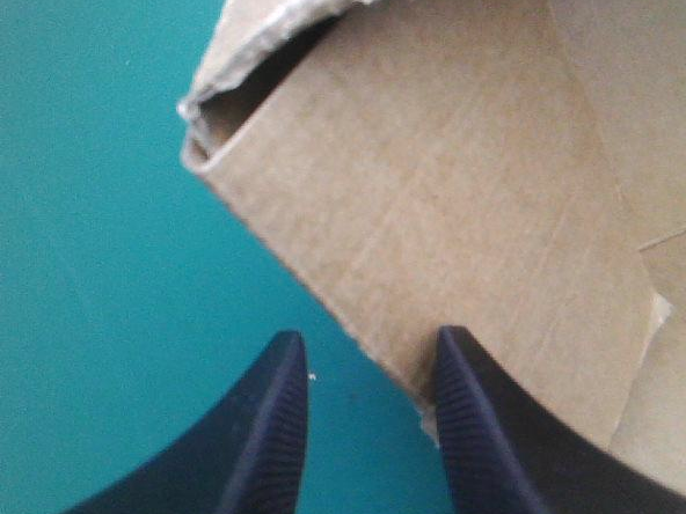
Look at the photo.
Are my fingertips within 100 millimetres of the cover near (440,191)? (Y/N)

Y.

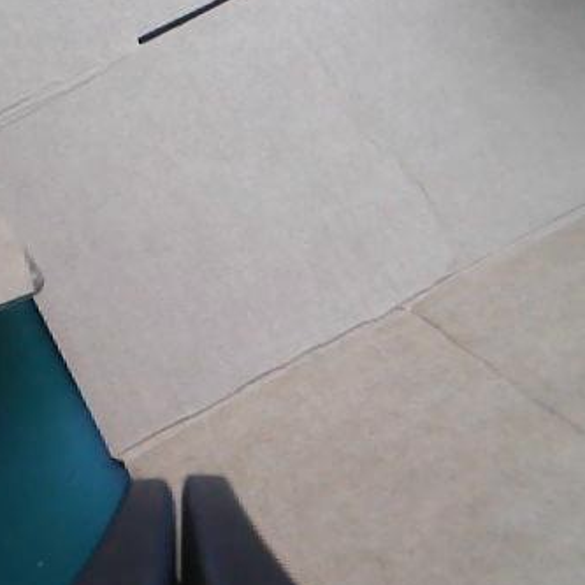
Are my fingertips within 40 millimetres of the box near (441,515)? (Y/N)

N.

